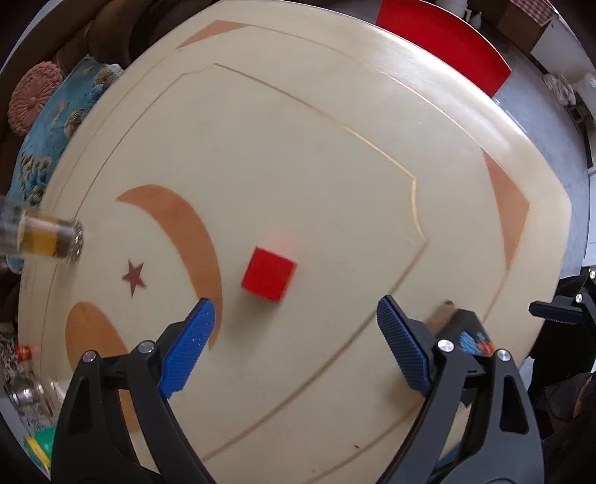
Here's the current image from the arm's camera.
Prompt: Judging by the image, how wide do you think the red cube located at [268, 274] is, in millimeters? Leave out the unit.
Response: 30

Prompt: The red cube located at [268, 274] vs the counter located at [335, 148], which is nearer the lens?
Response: red cube

